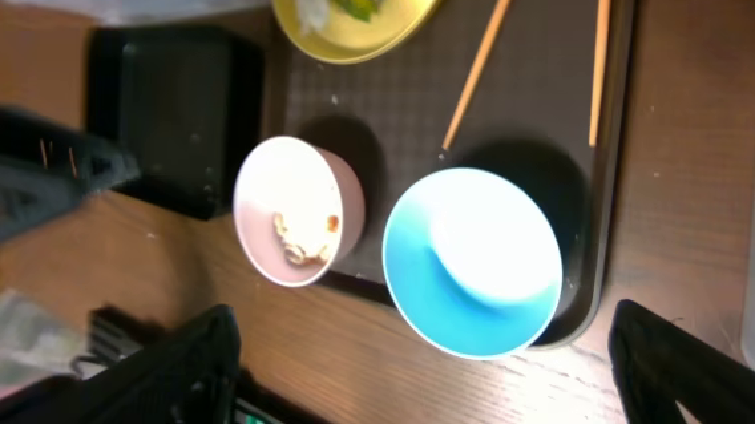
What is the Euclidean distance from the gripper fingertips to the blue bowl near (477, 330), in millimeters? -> 209
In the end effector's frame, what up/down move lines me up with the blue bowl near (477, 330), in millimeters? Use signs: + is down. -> 139
